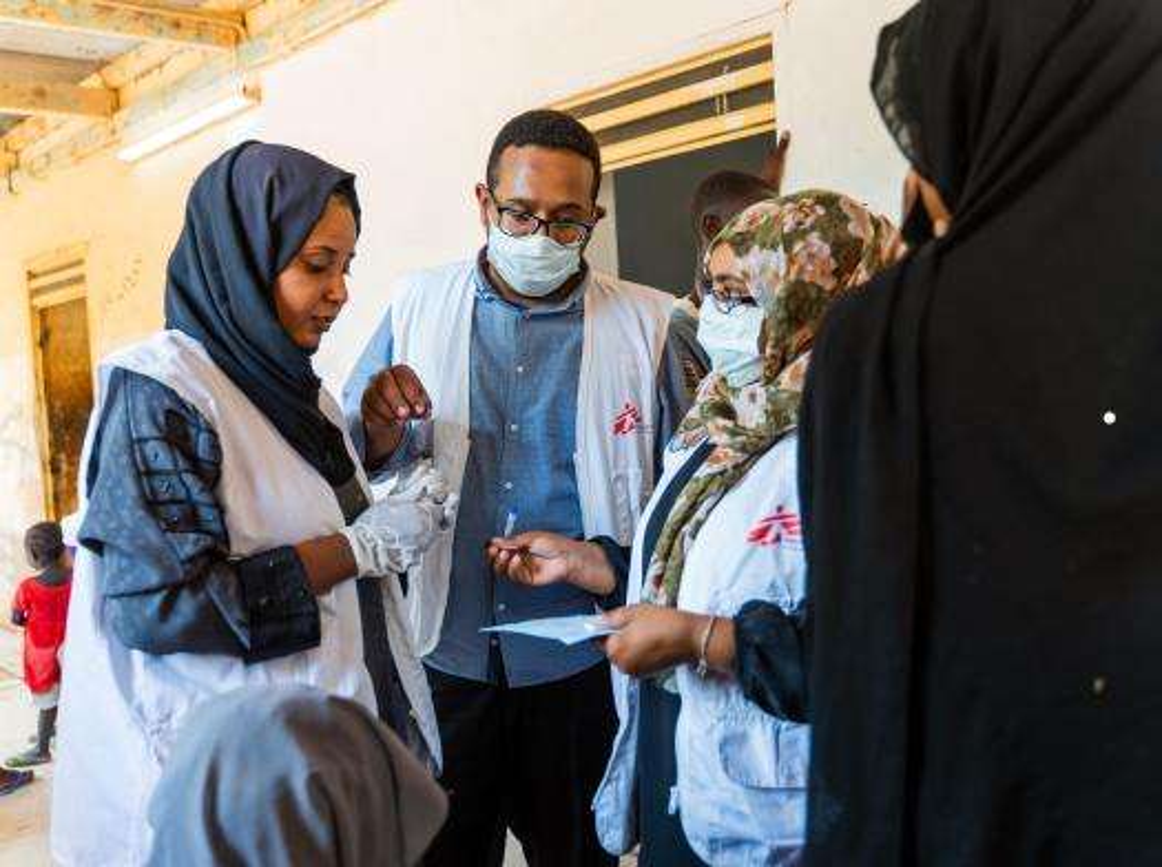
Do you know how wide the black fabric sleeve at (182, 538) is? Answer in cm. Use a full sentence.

The black fabric sleeve at (182, 538) is approximately 16.6 centimetres in width.

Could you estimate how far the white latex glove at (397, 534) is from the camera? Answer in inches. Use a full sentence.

Along the camera's viewing axis, the white latex glove at (397, 534) is 78.3 inches out.

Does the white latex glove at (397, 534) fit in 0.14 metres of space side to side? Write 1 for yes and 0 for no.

1

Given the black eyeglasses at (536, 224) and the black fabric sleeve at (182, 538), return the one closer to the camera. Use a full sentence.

Of the black eyeglasses at (536, 224) and the black fabric sleeve at (182, 538), nearest the camera position is the black fabric sleeve.

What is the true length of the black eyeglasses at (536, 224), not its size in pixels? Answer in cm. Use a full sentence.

Taking its longest dimension, the black eyeglasses at (536, 224) measures about 14.6 centimetres.

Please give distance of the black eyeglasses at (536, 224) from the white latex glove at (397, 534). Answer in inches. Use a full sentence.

A string stretched from the black eyeglasses at (536, 224) to the white latex glove at (397, 534) would measure 23.0 inches.

